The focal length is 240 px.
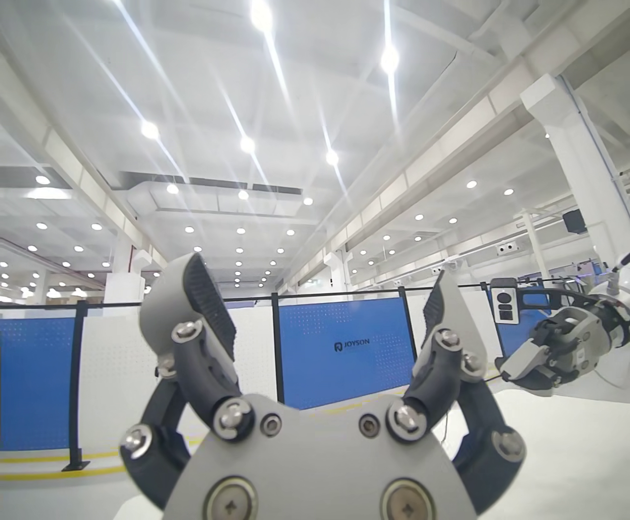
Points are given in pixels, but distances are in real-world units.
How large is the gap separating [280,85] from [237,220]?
4.257m

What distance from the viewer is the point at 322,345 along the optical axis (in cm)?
219.1

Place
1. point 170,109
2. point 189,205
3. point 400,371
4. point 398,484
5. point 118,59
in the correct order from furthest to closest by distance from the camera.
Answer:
point 189,205, point 170,109, point 118,59, point 400,371, point 398,484

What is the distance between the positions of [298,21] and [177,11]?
1.934 m

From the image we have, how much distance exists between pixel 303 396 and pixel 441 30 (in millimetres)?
6124

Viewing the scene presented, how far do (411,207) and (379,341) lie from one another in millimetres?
5540

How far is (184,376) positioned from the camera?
0.072 meters

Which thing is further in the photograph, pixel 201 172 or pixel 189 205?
pixel 189 205

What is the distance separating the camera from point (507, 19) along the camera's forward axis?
367.7 cm

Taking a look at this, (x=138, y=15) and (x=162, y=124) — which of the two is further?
(x=162, y=124)

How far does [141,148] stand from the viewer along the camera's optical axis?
526.9cm

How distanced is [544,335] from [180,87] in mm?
6077

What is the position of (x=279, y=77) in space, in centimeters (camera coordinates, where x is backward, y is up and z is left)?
(-438.9, 350.1, 79.0)

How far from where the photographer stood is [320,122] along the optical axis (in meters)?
5.213

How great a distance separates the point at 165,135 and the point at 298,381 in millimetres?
5839

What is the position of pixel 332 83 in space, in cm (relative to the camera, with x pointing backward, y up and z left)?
(-458.4, 352.1, -23.8)

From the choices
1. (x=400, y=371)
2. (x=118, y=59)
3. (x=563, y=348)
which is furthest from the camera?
(x=118, y=59)

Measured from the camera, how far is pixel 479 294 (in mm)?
3029

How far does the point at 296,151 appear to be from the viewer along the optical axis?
5740 mm

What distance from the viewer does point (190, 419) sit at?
70.15 inches

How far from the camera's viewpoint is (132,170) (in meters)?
5.728

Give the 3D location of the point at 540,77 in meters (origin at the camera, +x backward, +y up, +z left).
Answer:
(-3.761, 3.291, -3.945)

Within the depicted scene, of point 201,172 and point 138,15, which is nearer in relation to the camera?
point 138,15
